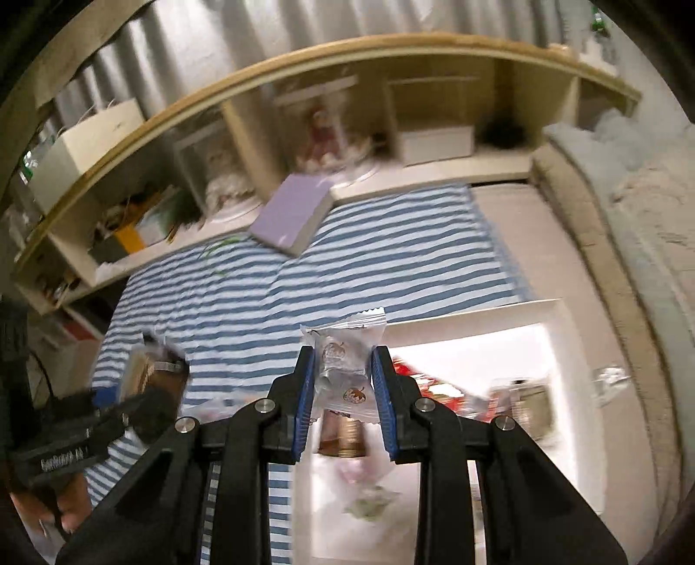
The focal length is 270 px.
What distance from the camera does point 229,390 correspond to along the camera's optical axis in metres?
0.31

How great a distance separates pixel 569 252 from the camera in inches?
13.24

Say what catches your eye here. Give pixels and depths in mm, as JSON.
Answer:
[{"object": "wooden shelf", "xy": [347, 56], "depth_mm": 297}, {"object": "striped blanket", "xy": [347, 269], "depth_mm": 391}, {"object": "lilac book", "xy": [293, 217], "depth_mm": 428}]

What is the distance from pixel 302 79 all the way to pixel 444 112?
12.44 inches

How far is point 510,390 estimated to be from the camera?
21.9 cm

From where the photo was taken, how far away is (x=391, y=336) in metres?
0.29

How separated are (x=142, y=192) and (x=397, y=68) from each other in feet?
2.63

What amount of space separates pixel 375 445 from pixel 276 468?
0.12 metres

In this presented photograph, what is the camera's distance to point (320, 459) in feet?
0.80

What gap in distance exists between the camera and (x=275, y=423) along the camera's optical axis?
68mm

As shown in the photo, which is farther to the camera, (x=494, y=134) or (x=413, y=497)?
(x=494, y=134)

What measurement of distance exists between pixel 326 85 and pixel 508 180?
415mm

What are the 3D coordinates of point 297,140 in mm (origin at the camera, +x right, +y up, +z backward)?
(-100, 312, -510)

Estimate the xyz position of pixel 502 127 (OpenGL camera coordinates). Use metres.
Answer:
(0.458, 0.457, -0.573)

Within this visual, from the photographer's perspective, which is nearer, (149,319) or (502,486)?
(502,486)

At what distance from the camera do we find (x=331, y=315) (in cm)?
35.0

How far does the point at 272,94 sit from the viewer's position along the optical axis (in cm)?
40.7

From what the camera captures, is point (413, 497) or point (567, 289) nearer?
point (413, 497)
